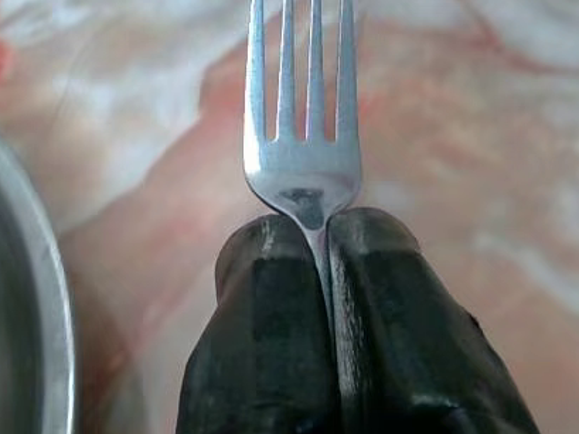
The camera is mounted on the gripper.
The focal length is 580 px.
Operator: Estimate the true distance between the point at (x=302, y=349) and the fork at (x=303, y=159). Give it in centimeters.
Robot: approx 7.3 centimeters
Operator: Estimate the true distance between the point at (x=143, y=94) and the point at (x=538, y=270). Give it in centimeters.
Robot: approx 11.3 centimeters
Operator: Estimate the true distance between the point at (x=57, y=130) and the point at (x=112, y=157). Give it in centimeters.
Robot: approx 2.1 centimeters
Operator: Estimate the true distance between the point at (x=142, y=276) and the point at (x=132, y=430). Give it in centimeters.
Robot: approx 3.5 centimeters
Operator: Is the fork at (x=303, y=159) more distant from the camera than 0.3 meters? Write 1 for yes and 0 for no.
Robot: 0
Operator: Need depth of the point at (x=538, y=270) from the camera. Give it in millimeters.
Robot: It's about 134 millimeters away.
